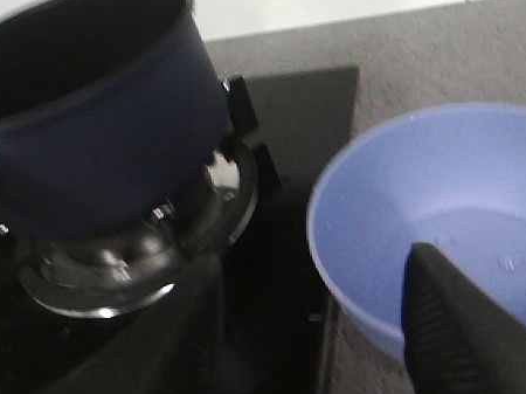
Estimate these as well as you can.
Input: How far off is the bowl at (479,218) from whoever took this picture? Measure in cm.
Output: 33.7 cm
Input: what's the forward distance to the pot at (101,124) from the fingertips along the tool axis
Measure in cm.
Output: 17.1 cm
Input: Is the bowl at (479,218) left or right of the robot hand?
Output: Right
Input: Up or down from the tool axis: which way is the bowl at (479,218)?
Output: Down
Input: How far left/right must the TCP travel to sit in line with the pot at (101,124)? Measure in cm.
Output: 10.4 cm left
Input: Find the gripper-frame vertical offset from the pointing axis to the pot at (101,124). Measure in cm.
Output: 2.5 cm down
